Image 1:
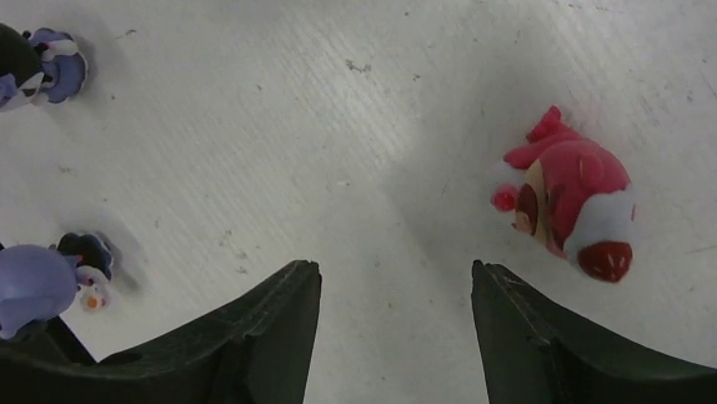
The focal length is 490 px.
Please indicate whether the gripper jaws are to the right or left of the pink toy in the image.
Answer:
Left.
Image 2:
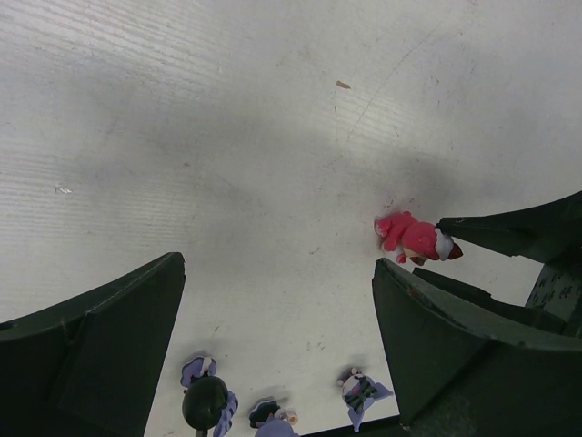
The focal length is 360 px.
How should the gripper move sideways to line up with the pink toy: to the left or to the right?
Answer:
Right.
